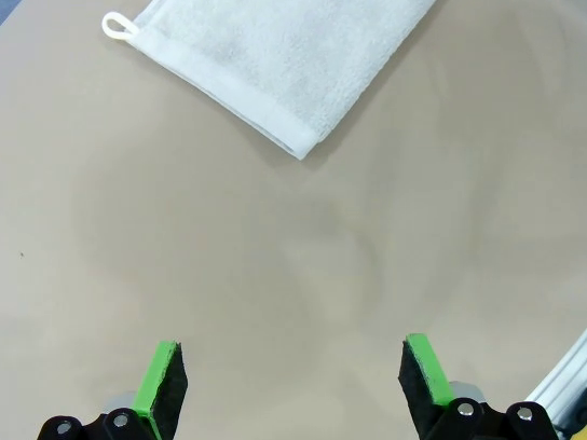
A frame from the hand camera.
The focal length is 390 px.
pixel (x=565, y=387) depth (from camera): 412 mm
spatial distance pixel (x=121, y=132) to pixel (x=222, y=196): 96 mm
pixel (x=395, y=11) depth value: 270 mm
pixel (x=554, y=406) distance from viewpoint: 413 mm
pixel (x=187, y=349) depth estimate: 280 mm
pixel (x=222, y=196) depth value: 276 mm
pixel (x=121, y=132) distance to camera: 276 mm
